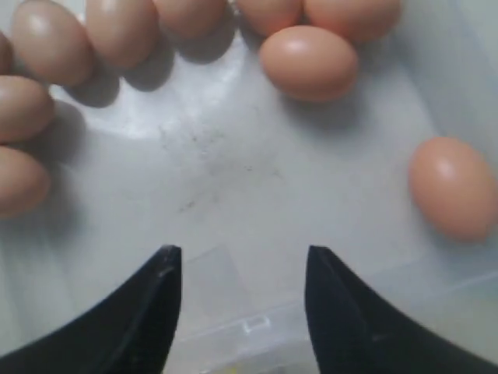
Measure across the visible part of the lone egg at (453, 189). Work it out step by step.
True size: about 5.0 cm
Edge pixels: (453, 139), (453, 237)
Size in the image = 237 - 139 = 98 px
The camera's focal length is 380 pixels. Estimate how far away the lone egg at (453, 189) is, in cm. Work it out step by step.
Distance = focal length * true size / size in the image = 380 * 5.0 / 98 = 19.4 cm
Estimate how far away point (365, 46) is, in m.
0.251
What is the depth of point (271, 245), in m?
0.238
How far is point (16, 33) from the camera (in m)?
0.220
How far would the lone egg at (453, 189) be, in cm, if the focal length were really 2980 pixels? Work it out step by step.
Distance = focal length * true size / size in the image = 2980 * 5.0 / 98 = 152.0 cm
